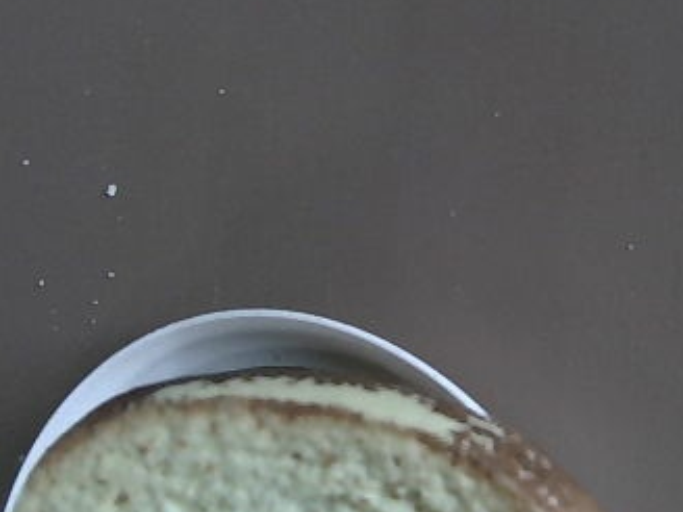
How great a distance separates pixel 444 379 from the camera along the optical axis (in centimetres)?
28.0

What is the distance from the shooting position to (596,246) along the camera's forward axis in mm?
263

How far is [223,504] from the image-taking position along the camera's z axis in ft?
0.494

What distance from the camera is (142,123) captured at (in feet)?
1.104

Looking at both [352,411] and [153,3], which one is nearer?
[352,411]

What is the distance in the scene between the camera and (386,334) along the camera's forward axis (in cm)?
29.2

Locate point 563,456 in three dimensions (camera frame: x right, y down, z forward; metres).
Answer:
(0.062, 0.056, 0.266)

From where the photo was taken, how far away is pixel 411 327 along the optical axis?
28.9 centimetres

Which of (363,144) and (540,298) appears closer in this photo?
(540,298)

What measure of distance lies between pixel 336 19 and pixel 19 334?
16.2cm

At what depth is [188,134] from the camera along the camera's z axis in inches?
12.91

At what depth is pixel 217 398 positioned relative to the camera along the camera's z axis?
153 millimetres

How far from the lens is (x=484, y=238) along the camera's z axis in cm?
27.9

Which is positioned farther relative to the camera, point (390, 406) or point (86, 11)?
point (86, 11)

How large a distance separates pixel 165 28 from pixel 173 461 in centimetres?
21.3

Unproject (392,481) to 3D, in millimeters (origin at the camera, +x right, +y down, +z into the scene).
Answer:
(8, 33, 143)

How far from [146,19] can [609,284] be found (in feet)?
0.600

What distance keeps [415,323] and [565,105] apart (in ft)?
0.256

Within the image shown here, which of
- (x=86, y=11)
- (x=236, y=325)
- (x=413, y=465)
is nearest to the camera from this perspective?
(x=413, y=465)

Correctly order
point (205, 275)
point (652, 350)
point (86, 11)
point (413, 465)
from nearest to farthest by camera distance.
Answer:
point (413, 465) → point (652, 350) → point (205, 275) → point (86, 11)

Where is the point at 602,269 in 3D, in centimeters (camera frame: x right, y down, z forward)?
(7.3, 0.4, 26.3)
